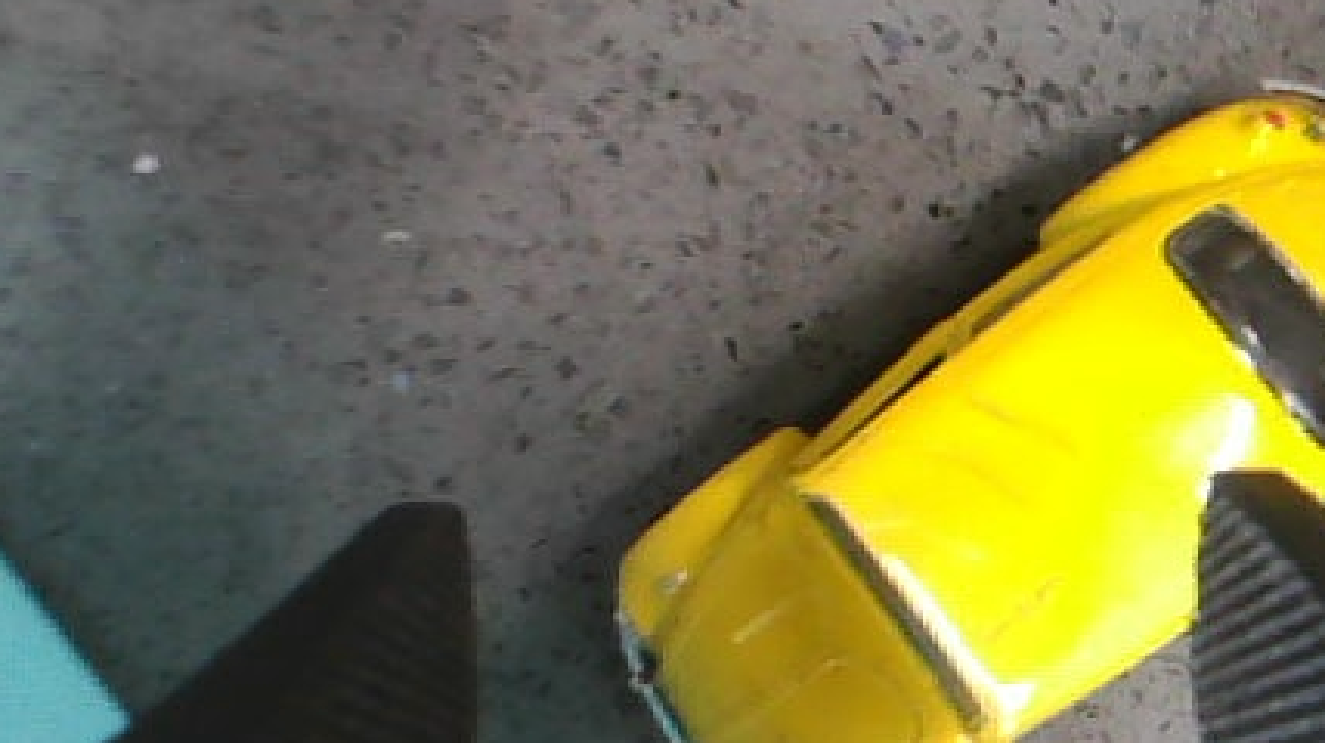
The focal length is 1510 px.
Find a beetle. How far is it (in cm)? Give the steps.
Location: (917, 574)
Edge pixels: (951, 319), (1178, 629)
Apparent size = sqrt((1178 - 951)^2 + (629 - 319)^2) = 384 px
Actual size: about 4.3 cm
Depth = focal length * actual size / apparent size = 1510 * 4.3 / 384 = 16.9 cm
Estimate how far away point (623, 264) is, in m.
0.22
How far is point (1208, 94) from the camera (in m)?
0.20
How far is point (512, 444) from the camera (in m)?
0.22
